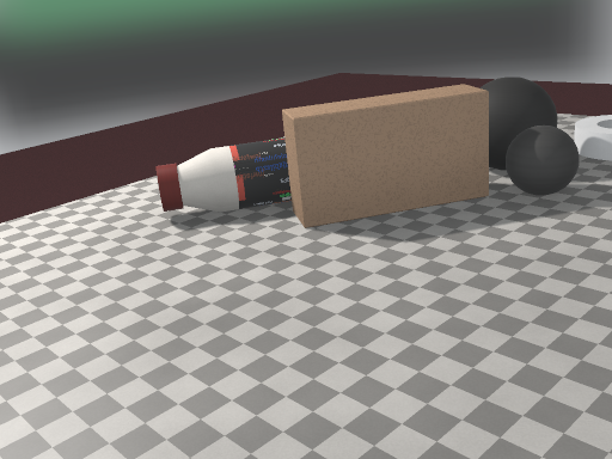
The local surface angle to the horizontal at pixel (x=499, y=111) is 63 deg.
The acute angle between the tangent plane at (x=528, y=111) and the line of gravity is 25 deg.
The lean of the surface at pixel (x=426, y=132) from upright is 0 deg.
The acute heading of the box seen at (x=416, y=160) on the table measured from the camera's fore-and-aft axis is 79 deg.
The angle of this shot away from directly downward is 69 deg.
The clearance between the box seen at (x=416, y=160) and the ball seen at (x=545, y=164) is 0.4 in.
